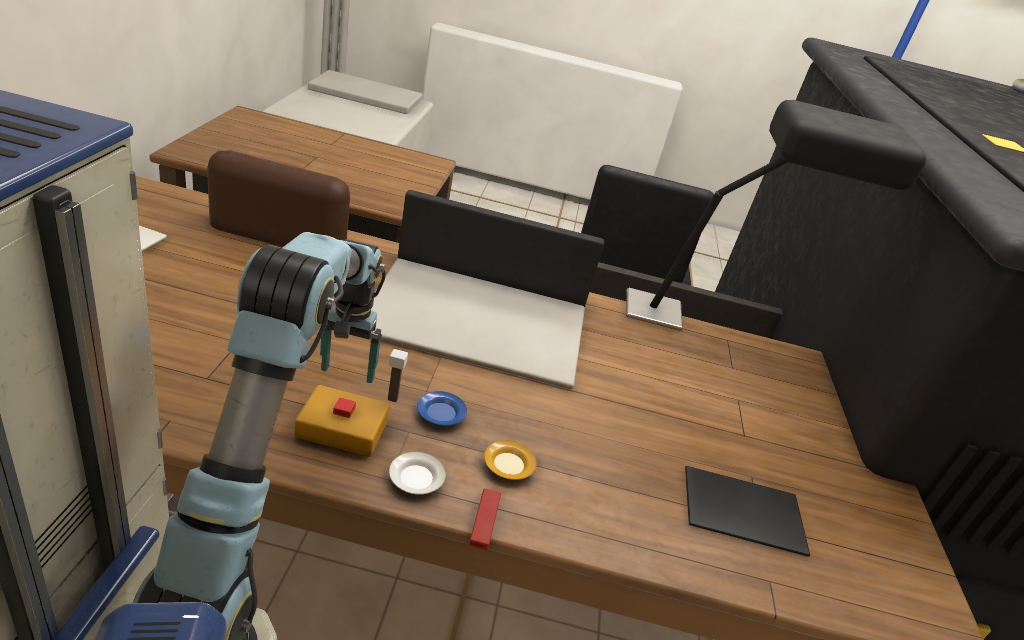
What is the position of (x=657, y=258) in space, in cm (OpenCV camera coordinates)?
(56.2, -23.7, 273.4)

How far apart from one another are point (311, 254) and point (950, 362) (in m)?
1.333

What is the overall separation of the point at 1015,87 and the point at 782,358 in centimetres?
178.7

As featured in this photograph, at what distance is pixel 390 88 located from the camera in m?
3.598

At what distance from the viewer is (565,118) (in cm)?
423.7

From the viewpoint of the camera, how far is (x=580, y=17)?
4153mm

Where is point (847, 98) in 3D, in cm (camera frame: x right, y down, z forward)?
(110.1, -72.7, 232.4)

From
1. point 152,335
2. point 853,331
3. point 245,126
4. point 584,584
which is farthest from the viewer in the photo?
point 245,126

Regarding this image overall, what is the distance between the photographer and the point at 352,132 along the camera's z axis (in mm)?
3121

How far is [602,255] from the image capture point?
9.070 ft

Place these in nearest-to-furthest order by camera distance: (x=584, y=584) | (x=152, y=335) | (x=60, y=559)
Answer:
1. (x=60, y=559)
2. (x=584, y=584)
3. (x=152, y=335)

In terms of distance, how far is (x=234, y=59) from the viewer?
133.66 inches

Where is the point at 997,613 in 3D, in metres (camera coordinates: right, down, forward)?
(1.250, 0.756, 1.824)

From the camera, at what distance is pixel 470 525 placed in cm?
132.0

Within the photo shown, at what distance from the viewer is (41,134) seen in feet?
2.315

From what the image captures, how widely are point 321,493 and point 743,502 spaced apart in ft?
2.848

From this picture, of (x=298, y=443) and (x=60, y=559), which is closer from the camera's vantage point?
(x=60, y=559)

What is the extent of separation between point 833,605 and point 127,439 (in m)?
1.242

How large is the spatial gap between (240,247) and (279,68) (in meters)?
2.347

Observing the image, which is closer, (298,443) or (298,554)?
(298,443)

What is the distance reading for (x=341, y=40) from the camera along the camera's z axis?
4.022 meters

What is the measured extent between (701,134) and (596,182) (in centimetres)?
206.9

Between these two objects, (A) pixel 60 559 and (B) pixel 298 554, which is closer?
(A) pixel 60 559
